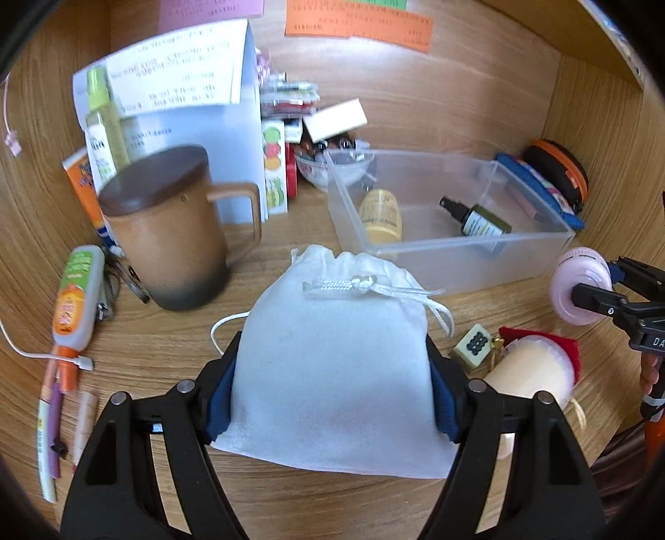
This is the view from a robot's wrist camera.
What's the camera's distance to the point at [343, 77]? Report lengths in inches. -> The point at [343, 77] is at a depth of 11.1 in.
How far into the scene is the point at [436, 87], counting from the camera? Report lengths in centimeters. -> From the lens, the point at [436, 87] is about 30.1 cm away.
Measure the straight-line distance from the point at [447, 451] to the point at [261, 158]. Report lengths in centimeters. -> A string stretched from the point at [447, 451] to the point at [261, 158] would measure 27.0 cm.
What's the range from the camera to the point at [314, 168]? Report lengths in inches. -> The point at [314, 168] is at a depth of 11.2 in.
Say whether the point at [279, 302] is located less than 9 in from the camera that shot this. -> Yes
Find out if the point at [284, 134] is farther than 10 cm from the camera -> Yes
